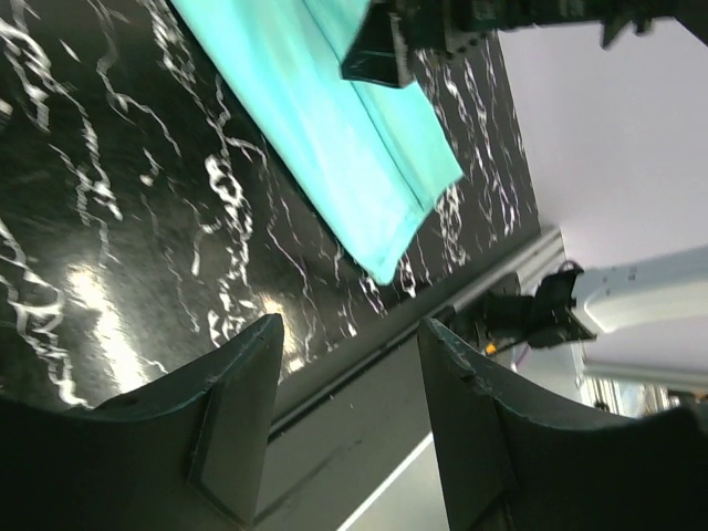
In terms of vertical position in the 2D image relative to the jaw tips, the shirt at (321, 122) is further up.
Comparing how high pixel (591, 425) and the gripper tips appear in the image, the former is lower.
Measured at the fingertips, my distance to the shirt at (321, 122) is 31 centimeters.
